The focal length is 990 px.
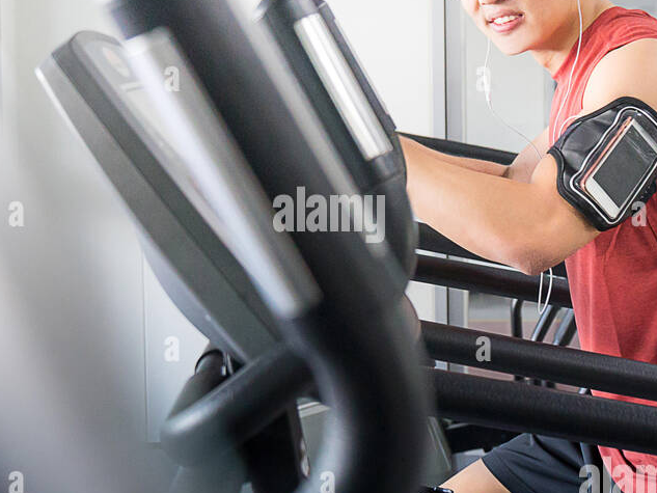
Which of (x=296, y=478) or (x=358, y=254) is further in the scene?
(x=296, y=478)

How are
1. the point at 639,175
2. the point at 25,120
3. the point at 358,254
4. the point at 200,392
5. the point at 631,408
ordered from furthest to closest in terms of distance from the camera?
the point at 25,120 → the point at 639,175 → the point at 200,392 → the point at 631,408 → the point at 358,254

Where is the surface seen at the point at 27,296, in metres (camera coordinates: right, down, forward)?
(-0.14, 0.02, 0.47)

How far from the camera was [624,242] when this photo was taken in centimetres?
114

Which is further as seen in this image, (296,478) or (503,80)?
(503,80)

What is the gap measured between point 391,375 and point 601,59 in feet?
2.74

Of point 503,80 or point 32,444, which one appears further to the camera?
point 503,80

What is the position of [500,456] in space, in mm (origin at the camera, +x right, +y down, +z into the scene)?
(244, 296, 1398)

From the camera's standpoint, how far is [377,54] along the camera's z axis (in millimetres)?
3196

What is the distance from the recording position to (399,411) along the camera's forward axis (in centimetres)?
42

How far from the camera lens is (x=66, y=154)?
3.20 metres

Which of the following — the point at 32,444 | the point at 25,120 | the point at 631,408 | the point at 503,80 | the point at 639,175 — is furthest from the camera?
the point at 503,80

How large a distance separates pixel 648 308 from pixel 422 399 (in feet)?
2.55

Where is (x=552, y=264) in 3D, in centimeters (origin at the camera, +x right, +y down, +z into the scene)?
(25, 2, 108)

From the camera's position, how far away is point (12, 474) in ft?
1.55

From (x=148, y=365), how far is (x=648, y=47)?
244 centimetres

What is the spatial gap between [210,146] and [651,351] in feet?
2.95

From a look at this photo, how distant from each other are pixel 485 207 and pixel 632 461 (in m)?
0.34

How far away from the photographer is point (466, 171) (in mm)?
1128

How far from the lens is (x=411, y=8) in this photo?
3189mm

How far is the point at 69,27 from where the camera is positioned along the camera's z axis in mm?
3189

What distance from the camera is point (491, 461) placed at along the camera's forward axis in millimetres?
1407

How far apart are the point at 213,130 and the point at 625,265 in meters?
0.88
